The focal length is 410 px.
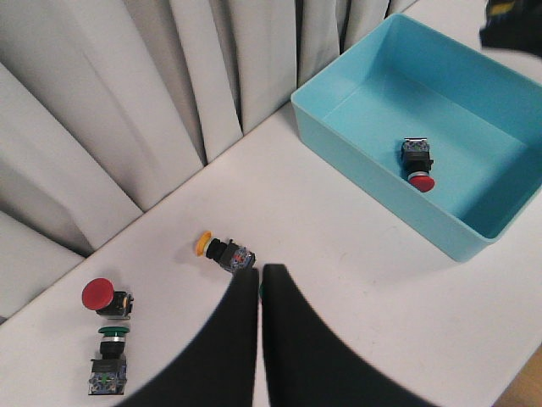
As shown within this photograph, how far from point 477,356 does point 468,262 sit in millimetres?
115

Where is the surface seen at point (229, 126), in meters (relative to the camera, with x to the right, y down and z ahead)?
(-0.064, -0.088, 0.631)

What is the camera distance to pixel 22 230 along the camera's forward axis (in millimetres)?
482

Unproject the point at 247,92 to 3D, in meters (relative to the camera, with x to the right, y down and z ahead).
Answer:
(-0.034, -0.132, 0.599)

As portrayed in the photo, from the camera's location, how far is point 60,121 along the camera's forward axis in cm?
45.0

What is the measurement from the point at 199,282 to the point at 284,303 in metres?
0.504

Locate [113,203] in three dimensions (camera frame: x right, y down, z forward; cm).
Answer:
(-21.2, 2.4, 56.0)

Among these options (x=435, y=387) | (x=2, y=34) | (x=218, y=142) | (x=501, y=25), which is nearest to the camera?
(x=2, y=34)

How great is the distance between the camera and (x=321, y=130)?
57.6 centimetres

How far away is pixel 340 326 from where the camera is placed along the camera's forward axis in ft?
1.722

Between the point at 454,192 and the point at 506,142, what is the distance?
12.0cm

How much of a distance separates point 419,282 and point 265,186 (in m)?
0.255

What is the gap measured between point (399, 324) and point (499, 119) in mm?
342

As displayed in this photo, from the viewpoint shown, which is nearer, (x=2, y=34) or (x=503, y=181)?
(x=2, y=34)

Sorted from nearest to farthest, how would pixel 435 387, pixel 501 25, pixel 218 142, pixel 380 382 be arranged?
1. pixel 380 382
2. pixel 501 25
3. pixel 435 387
4. pixel 218 142

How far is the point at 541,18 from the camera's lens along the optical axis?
0.368 meters

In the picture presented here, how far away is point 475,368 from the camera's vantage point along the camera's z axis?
19.09 inches

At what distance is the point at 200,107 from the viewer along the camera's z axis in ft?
1.760

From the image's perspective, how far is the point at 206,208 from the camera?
2.064 ft

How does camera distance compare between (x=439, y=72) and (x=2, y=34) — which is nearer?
(x=2, y=34)

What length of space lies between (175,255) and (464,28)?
0.621 m

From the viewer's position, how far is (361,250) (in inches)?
22.42

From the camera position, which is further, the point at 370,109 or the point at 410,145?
the point at 370,109
